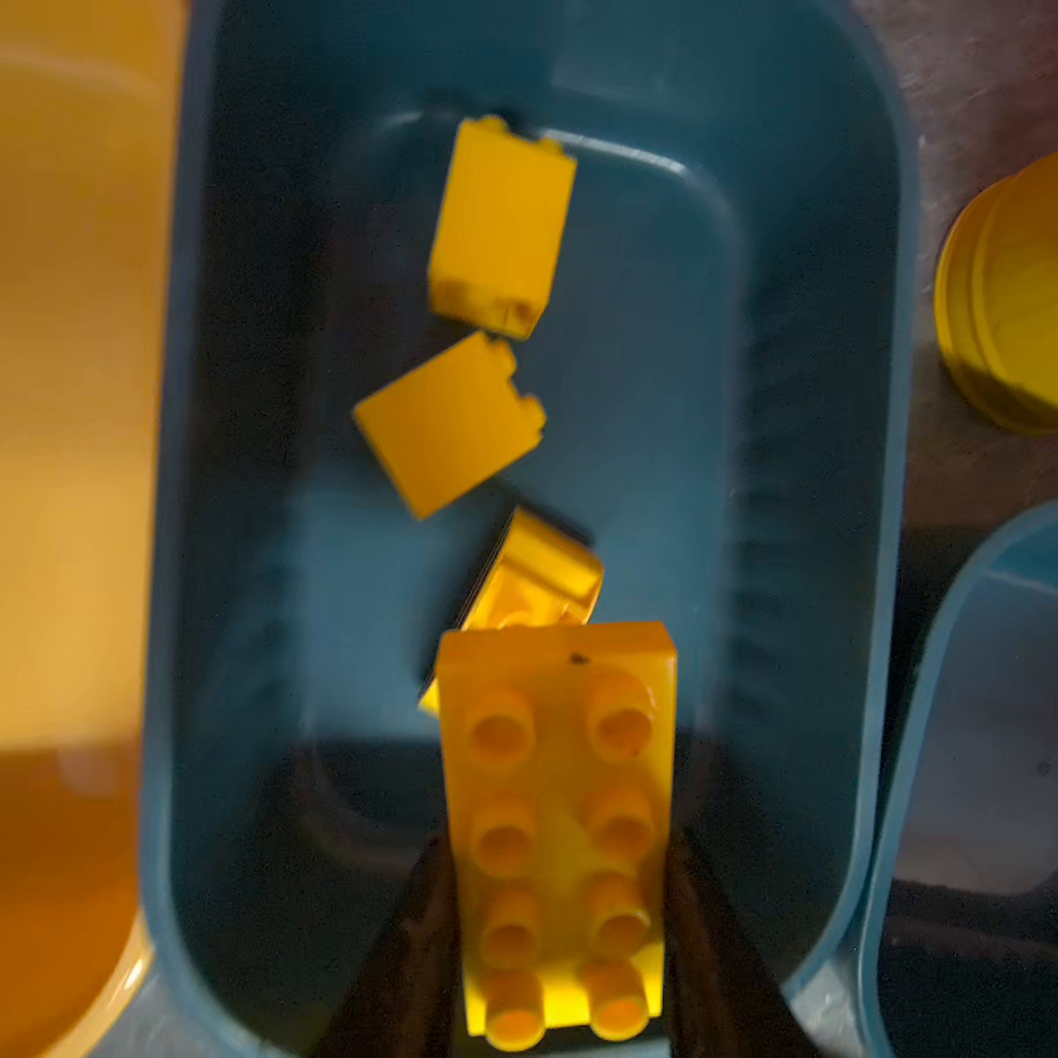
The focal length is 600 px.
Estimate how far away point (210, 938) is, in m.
0.125
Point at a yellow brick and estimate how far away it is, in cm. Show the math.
Location: (509, 178)
Edges: (440, 214), (561, 239)
Apparent size = sqrt((561 - 440)^2 + (239 - 214)^2) = 124 px
Real size: about 3.2 cm
Distance = focal length * real size / apparent size = 600 * 3.2 / 124 = 15.5 cm
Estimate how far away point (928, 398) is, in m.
0.224
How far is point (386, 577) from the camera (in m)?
0.185
